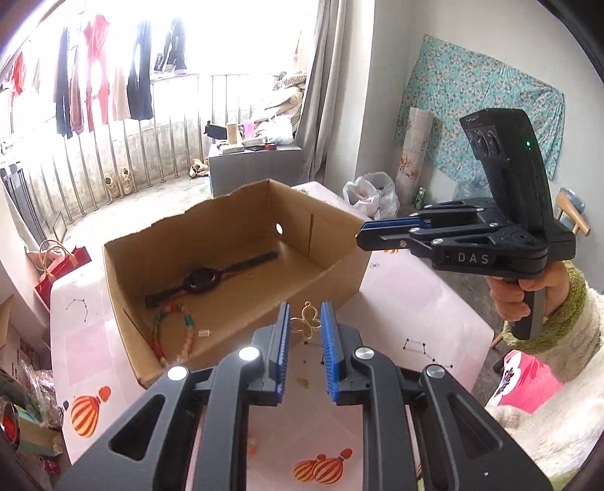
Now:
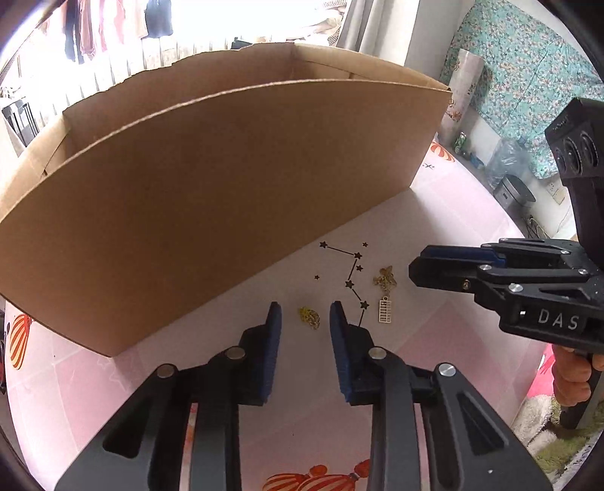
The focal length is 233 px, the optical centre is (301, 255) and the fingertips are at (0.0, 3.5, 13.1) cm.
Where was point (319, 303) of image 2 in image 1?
[308, 375]
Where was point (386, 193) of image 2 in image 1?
[343, 299]
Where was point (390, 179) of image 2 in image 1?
[345, 288]
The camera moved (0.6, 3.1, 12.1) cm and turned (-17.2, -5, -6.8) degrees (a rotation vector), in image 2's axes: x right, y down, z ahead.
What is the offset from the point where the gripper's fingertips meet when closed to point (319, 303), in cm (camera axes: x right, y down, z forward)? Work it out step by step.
Match in image 1: (308, 375)
Lens distortion: small
With the camera's turn undone = (308, 375) rotated by (17.2, 5, 6.8) degrees = (318, 298)
Shift in y = 298 - 303 = -5 px, too small to triangulate
Depth by eye ≈ 13.9 cm
Right of the camera = (x - centre x) × depth / focal length = (319 - 301) × 13.9 / 233 = 1.1 cm
Down from the camera = (y - centre y) × depth / focal length = (303 - 255) × 13.9 / 233 = 2.9 cm
From the fingertips = (right, down, depth) - fingertips = (1.1, 2.9, 13.9) - (0.0, 3.5, 13.1) = (1.1, -0.6, 0.8) cm
Between the fingers? maybe
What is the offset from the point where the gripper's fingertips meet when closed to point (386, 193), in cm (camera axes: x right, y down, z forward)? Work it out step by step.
Match in image 1: (343, 299)
Lens distortion: too large to triangulate
Depth by eye ≈ 18.5 cm
Right of the camera ≈ 7.3 cm
Down from the camera ≈ -5.3 cm
From the fingertips = (right, down, depth) - fingertips = (7.3, -5.3, 18.5) - (0.0, 3.5, 13.1) = (7.3, -8.8, 5.4) cm
Between the fingers? no
